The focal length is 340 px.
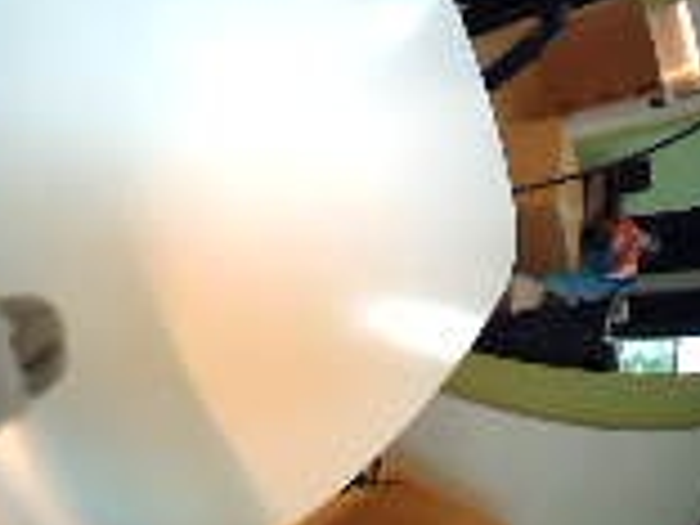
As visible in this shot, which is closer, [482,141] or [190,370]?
[190,370]

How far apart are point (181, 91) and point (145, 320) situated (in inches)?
4.10

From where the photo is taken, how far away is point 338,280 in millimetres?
204

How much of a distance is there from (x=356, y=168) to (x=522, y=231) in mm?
1574

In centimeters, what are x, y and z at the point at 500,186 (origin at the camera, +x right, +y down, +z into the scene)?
(16.8, -7.3, 36.8)

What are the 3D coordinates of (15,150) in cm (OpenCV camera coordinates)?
(-12.2, -3.4, 7.9)

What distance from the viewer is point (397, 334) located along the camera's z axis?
0.252 m

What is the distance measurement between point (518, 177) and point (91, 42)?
173.8 centimetres

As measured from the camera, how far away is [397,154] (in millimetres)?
231

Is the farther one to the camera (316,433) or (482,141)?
(482,141)

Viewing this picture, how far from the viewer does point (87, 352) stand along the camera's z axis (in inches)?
4.48

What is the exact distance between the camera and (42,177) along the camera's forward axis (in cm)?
8.9

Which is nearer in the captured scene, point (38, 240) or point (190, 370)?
point (38, 240)

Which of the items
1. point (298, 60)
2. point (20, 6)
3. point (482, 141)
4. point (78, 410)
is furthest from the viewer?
point (482, 141)

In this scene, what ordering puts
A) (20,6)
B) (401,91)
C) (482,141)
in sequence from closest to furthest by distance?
(20,6), (401,91), (482,141)

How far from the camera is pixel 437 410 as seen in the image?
117.5 centimetres

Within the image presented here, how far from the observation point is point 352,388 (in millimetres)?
227

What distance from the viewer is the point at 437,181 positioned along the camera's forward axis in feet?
0.888

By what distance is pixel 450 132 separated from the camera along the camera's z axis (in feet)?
0.934

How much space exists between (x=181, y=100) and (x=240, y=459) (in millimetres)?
191

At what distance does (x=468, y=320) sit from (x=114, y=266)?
30.3 centimetres

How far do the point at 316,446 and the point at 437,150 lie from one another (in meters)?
0.229

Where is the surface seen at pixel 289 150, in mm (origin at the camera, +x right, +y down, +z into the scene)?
(-30, -58, 169)
